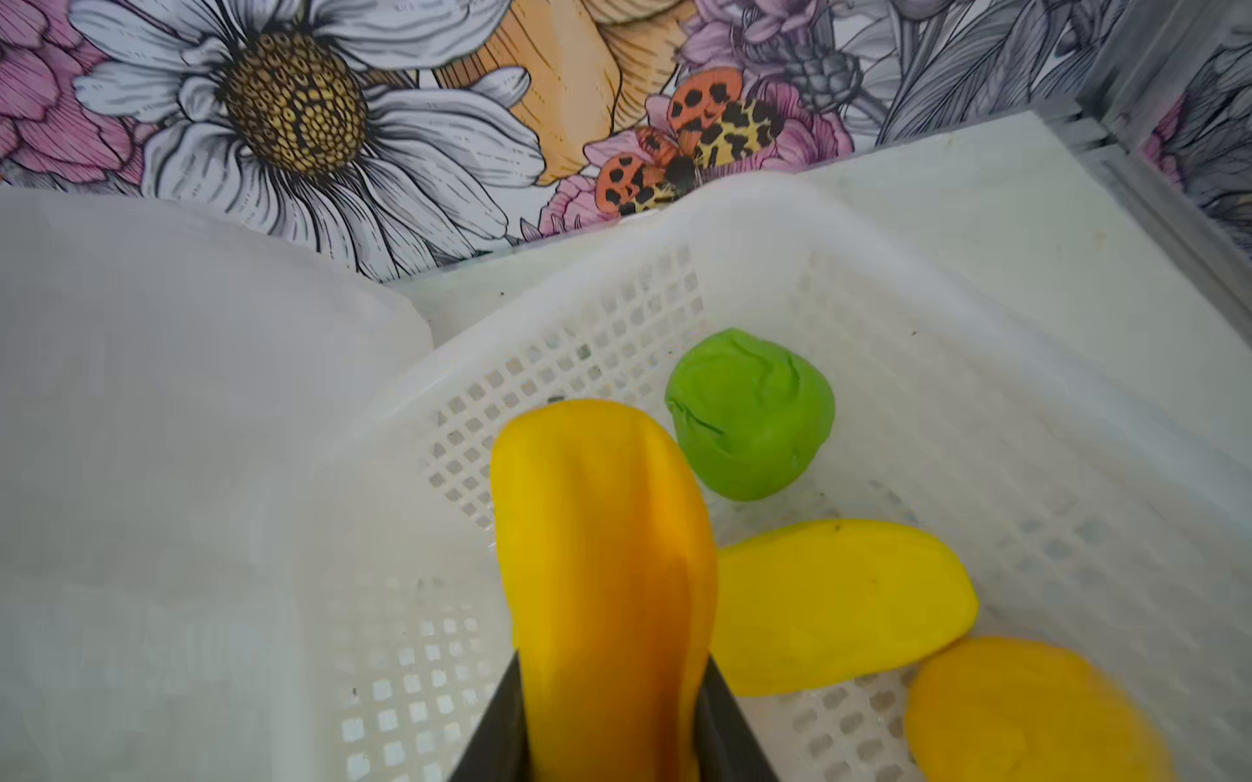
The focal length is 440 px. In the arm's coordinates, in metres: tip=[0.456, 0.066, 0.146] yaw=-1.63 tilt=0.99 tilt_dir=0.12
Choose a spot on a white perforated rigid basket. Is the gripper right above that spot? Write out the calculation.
White perforated rigid basket: at (677, 230)
Where the gripper would land: (608, 664)
Error right in the image ≈ 0.023 m
Error up in the image ≈ 0.161 m
Image right, in the arm's axes = (cos(yaw), sin(yaw)) = (cos(-1.63), sin(-1.63)) = (-0.059, -0.998)
Image up, in the arm's axes = (-sin(yaw), cos(yaw)) = (0.998, -0.059)
Move = error right × image right + error up × image up = 0.023 × (-0.059, -0.998) + 0.161 × (0.998, -0.059) = (0.159, -0.032) m
Goal = tip + move = (0.456, 0.066) + (0.159, -0.032) = (0.615, 0.034) m
Distance to move = √(0.159² + (-0.032)²) = 0.162 m
Lined up (within 0.02 m)? 0.162 ≥ 0.02, so no
